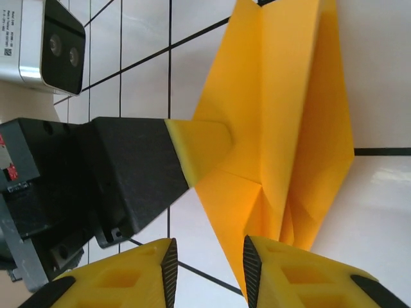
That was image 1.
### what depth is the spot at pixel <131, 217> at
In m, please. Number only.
0.122

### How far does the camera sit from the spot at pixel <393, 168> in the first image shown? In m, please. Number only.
0.118

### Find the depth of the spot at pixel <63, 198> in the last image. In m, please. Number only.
0.110

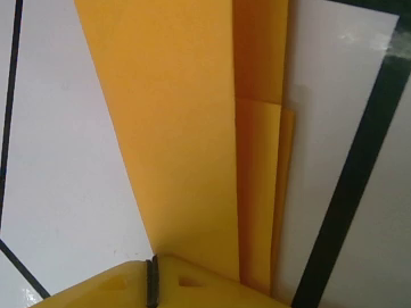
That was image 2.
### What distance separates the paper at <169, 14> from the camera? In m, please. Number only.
0.073

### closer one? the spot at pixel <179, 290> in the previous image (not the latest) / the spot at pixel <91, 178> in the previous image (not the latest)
spot at pixel <91, 178> in the previous image (not the latest)

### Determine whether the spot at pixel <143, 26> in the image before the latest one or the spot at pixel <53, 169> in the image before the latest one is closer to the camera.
spot at pixel <53, 169> in the image before the latest one

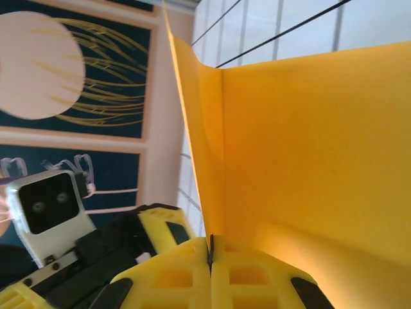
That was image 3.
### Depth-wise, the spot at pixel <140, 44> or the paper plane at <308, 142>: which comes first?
paper plane at <308, 142>

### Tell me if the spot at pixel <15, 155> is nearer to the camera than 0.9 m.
yep

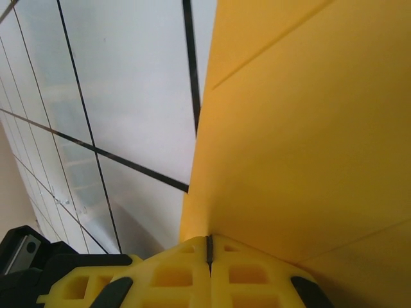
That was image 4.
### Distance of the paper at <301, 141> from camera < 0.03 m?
nope

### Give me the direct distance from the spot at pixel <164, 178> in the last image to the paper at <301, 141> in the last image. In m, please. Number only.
0.064

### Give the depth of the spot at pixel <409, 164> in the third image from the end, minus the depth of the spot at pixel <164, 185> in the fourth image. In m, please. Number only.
-0.044

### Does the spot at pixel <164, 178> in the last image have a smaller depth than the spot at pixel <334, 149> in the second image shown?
nope

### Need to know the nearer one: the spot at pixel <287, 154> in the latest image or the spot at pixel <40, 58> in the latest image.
spot at pixel <287, 154> in the latest image

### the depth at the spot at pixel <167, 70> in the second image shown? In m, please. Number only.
0.077

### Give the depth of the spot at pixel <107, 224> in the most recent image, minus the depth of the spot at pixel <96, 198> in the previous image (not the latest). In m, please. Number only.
-0.514

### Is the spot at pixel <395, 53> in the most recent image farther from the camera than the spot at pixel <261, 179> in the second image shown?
nope

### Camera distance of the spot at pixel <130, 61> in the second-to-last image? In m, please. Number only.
0.692

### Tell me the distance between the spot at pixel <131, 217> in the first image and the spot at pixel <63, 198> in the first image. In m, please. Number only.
0.031

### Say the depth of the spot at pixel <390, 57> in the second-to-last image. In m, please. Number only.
0.075

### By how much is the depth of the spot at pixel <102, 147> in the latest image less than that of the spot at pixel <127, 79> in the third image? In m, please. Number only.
0.545

